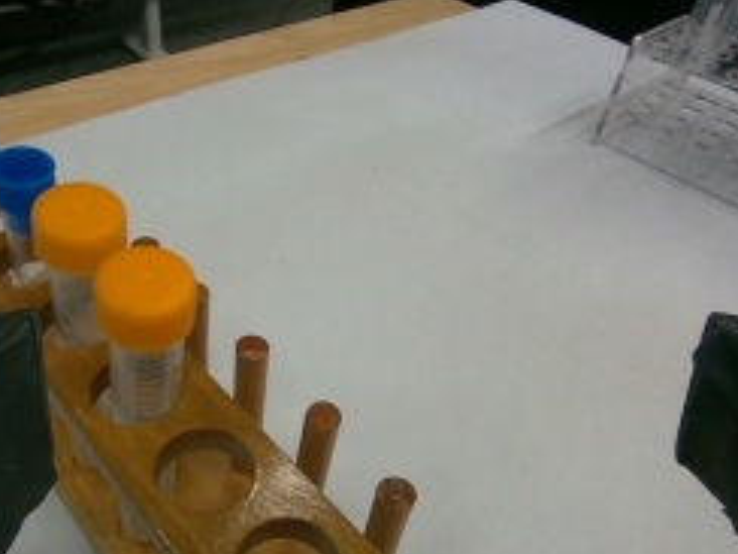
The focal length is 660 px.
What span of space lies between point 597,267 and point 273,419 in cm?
20.4

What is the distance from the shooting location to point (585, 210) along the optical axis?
1.356 ft

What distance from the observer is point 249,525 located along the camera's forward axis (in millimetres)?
136

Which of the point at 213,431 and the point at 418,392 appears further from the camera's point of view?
the point at 418,392

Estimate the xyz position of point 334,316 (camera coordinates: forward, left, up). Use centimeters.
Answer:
(31.1, 1.7, -1.9)

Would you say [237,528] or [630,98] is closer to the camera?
[237,528]

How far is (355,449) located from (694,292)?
0.217m

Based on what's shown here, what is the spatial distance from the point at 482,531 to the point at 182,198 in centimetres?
23.6

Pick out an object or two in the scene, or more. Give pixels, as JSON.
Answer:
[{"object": "wooden rack", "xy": [222, 507]}]

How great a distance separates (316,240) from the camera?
354mm

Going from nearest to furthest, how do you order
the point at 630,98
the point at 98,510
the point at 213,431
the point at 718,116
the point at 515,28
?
the point at 213,431, the point at 98,510, the point at 718,116, the point at 630,98, the point at 515,28

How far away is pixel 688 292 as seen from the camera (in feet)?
1.202

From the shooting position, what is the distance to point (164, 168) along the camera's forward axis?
38.6cm

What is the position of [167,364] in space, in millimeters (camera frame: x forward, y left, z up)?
(142, 45, -20)

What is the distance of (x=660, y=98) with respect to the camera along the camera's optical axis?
45.4cm

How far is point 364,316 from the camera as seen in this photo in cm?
31.4

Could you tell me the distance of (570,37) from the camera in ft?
2.093

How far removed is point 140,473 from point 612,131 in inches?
16.64
